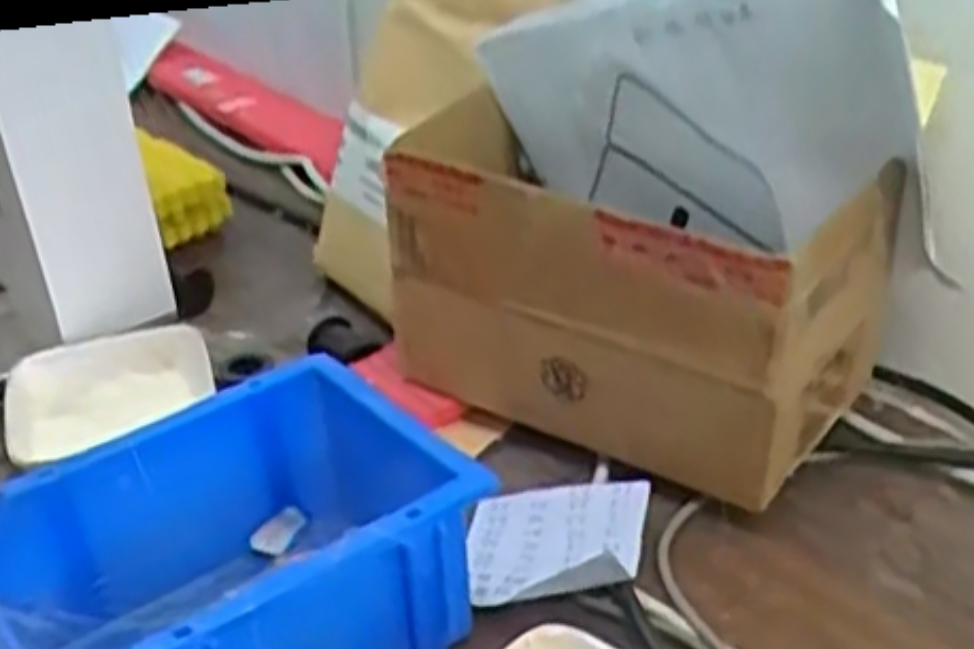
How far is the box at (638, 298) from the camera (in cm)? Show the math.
Endpoints: (388, 250), (879, 337)
Actual size ≈ 22.5 cm
Size in the image = sqrt((879 - 388)^2 + (337 - 250)^2) = 499 px
Focal length ≈ 1270 px
Depth = focal length * actual size / size in the image = 1270 * 22.5 / 499 = 57.3 cm
